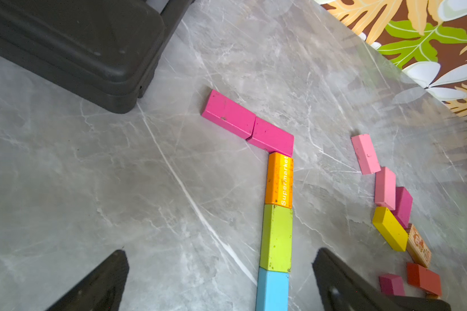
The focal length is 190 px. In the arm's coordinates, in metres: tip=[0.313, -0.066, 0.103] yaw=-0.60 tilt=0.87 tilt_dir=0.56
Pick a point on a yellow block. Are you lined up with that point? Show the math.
Yellow block: pixel (390, 228)
Where the gripper would land if lowered vertically: (176, 241)
Error right in the picture ≈ 0.317 m
Error up in the picture ≈ 0.002 m
Picture right, in the arm's axes = (cos(yaw), sin(yaw)) = (cos(-0.60), sin(-0.60)) = (0.825, -0.565)
Picture up, in the arm's axes = (-sin(yaw), cos(yaw)) = (0.565, 0.825)
Move = error right × picture right + error up × picture up = 0.317 × (0.825, -0.565) + 0.002 × (0.565, 0.825) = (0.263, -0.177) m
New position = tip + move = (0.313, -0.066) + (0.263, -0.177) = (0.576, -0.243) m
Distance to move = √(0.263² + (-0.177)²) = 0.317 m
Lined up (within 0.02 m)? 0.317 ≥ 0.02, so no
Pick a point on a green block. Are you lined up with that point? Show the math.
Green block: pixel (275, 260)
Where the gripper would land if lowered vertically: (176, 241)
Error right in the picture ≈ 0.099 m
Error up in the picture ≈ -0.021 m
Picture right, in the arm's axes = (cos(yaw), sin(yaw)) = (cos(-0.60), sin(-0.60)) = (0.825, -0.565)
Picture up, in the arm's axes = (-sin(yaw), cos(yaw)) = (0.565, 0.825)
Move = error right × picture right + error up × picture up = 0.099 × (0.825, -0.565) + (-0.021) × (0.565, 0.825) = (0.070, -0.073) m
New position = tip + move = (0.313, -0.066) + (0.070, -0.073) = (0.383, -0.139) m
Distance to move = √(0.070² + (-0.073)²) = 0.101 m
Lined up (within 0.02 m)? 0.101 ≥ 0.02, so no
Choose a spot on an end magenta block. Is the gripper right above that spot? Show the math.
End magenta block: pixel (233, 117)
Where the gripper would land if lowered vertically: (176, 241)
Error right in the picture ≈ 0.052 m
Error up in the picture ≈ 0.119 m
Picture right, in the arm's axes = (cos(yaw), sin(yaw)) = (cos(-0.60), sin(-0.60)) = (0.825, -0.565)
Picture up, in the arm's axes = (-sin(yaw), cos(yaw)) = (0.565, 0.825)
Move = error right × picture right + error up × picture up = 0.052 × (0.825, -0.565) + 0.119 × (0.565, 0.825) = (0.110, 0.069) m
New position = tip + move = (0.313, -0.066) + (0.110, 0.069) = (0.423, 0.003) m
Distance to move = √(0.110² + 0.069²) = 0.130 m
Lined up (within 0.02 m)? 0.130 ≥ 0.02, so no
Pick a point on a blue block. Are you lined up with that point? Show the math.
Blue block: pixel (273, 282)
Where the gripper would land if lowered vertically: (176, 241)
Error right in the picture ≈ 0.096 m
Error up in the picture ≈ -0.039 m
Picture right, in the arm's axes = (cos(yaw), sin(yaw)) = (cos(-0.60), sin(-0.60)) = (0.825, -0.565)
Picture up, in the arm's axes = (-sin(yaw), cos(yaw)) = (0.565, 0.825)
Move = error right × picture right + error up × picture up = 0.096 × (0.825, -0.565) + (-0.039) × (0.565, 0.825) = (0.057, -0.086) m
New position = tip + move = (0.313, -0.066) + (0.057, -0.086) = (0.370, -0.152) m
Distance to move = √(0.057² + (-0.086)²) = 0.103 m
Lined up (within 0.02 m)? 0.103 ≥ 0.02, so no
